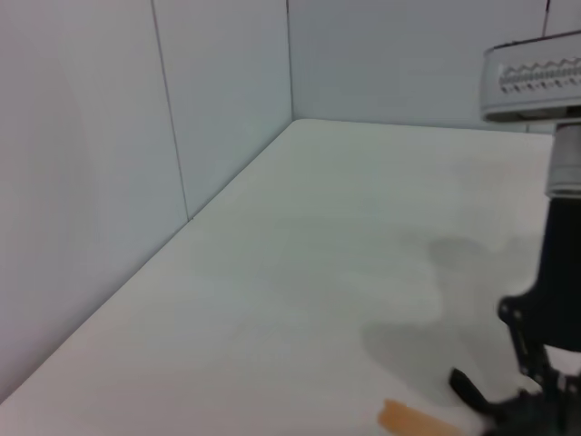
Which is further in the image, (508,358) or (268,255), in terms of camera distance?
(268,255)

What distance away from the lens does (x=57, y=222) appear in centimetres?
49.8

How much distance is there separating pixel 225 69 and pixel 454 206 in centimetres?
34.7

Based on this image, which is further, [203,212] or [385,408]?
[203,212]

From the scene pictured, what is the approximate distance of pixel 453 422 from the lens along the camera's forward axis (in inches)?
16.66

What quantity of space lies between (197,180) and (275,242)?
0.461 ft

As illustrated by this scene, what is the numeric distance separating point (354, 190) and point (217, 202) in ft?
0.61

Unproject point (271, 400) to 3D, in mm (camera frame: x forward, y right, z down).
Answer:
(448, -10, 145)

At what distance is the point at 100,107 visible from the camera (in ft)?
1.72

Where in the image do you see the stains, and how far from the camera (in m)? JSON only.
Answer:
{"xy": [406, 419], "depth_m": 0.427}

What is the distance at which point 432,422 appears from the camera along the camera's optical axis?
1.386 feet

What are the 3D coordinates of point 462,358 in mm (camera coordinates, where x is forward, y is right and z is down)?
(479, 153, 119)

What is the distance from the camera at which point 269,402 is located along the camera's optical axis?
44.6 cm

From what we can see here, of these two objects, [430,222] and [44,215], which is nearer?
[44,215]

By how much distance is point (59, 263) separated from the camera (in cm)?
51.0

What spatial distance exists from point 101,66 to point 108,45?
0.02m

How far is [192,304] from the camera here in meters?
0.56

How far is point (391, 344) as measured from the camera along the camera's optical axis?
19.57 inches
